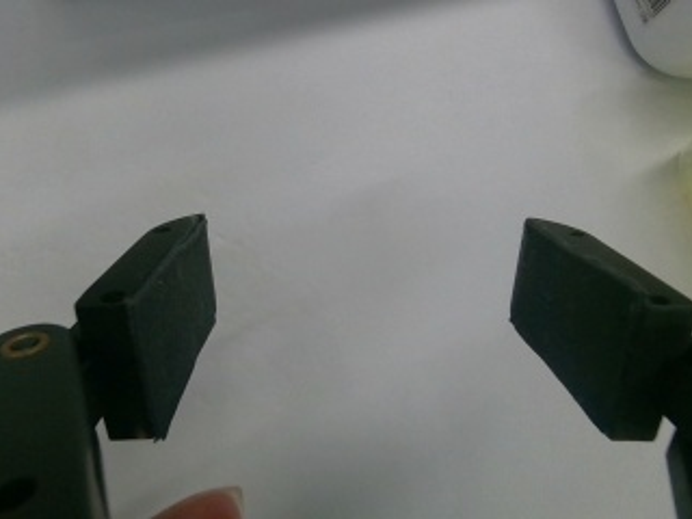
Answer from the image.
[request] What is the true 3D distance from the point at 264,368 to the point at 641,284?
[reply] approx. 10.5 centimetres
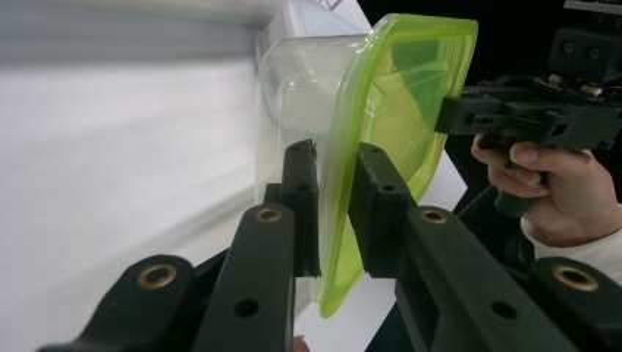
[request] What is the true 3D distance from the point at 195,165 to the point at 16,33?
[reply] approx. 12.0 centimetres
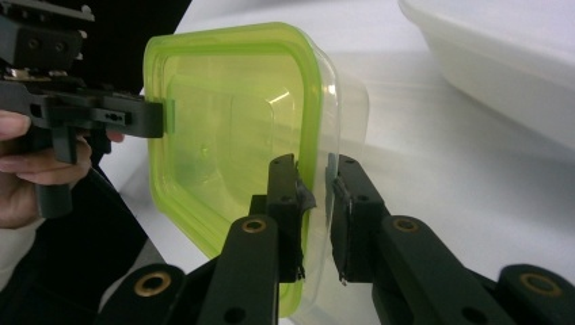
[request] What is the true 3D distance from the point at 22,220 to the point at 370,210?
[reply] approx. 29.7 centimetres
